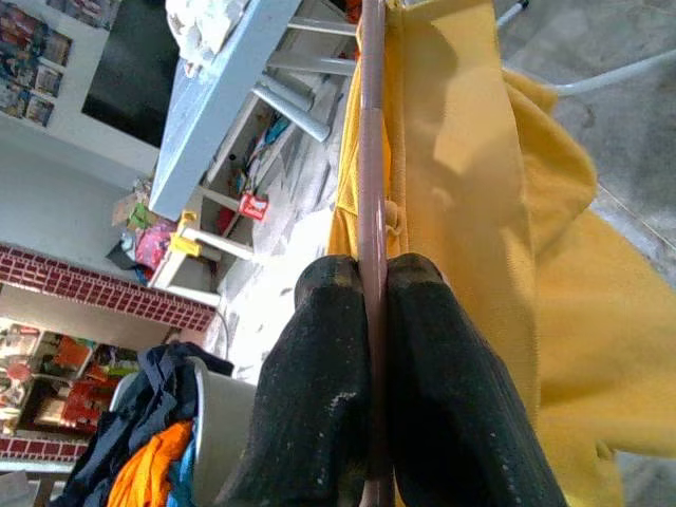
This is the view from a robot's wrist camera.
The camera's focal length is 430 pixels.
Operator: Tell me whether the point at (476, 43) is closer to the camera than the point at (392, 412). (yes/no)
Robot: no
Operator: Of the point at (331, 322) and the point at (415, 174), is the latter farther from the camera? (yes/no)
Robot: yes
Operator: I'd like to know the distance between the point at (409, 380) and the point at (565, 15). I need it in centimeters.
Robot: About 126 centimetres, straight-line.
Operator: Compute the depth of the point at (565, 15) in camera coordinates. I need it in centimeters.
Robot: The depth is 103 centimetres.
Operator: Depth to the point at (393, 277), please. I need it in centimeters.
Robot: Depth: 8 centimetres.
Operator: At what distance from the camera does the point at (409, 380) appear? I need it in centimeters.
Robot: The camera is 6 centimetres from the point at (409, 380).
